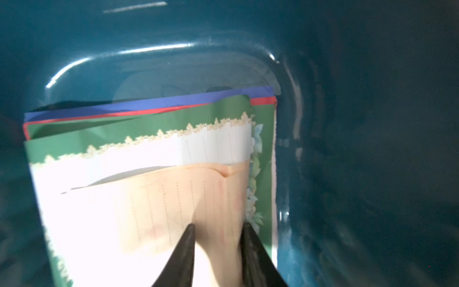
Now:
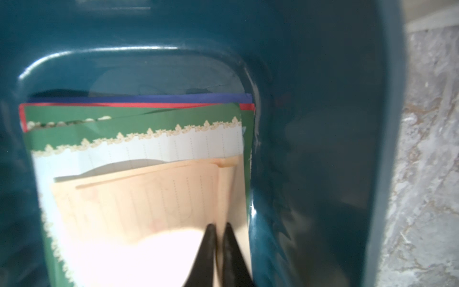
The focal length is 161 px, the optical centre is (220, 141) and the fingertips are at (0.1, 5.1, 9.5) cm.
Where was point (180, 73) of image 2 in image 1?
[206, 72]
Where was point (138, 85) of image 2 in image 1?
[161, 88]
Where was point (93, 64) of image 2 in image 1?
[116, 69]
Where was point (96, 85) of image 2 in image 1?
[120, 91]
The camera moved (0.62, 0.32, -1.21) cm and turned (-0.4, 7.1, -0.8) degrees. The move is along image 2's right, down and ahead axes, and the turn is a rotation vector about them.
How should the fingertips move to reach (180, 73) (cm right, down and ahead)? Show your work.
In image 1: (206, 72)
Lens distortion: small
With the camera's turn undone = (206, 72) rotated by (0.4, -7.1, 0.8) degrees = (187, 69)
Parallax in x = 187 - 180 = 7 px, too small to triangulate
Depth ≈ 9.2 cm
Right of the camera ≈ -2.3 cm
Down from the camera ≈ -3.6 cm
Offset = (right, down, depth) - fingertips = (-2.3, -3.6, 9.2) - (0.1, 5.1, 9.5) = (-2.4, -8.7, -0.3) cm
Between the fingers? no
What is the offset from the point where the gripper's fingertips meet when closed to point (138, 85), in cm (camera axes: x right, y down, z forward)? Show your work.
In image 1: (161, 88)
Lens distortion: small
With the camera's turn undone = (161, 88) rotated by (0.4, -7.1, 0.8) degrees = (138, 83)
Parallax in y = 83 - 85 = -2 px, too small to triangulate
Depth ≈ 9.1 cm
Right of the camera ≈ -4.7 cm
Down from the camera ≈ -3.0 cm
Offset = (right, down, depth) - fingertips = (-4.7, -3.0, 9.1) - (0.1, 5.1, 9.5) = (-4.8, -8.1, -0.4) cm
Between the fingers? no
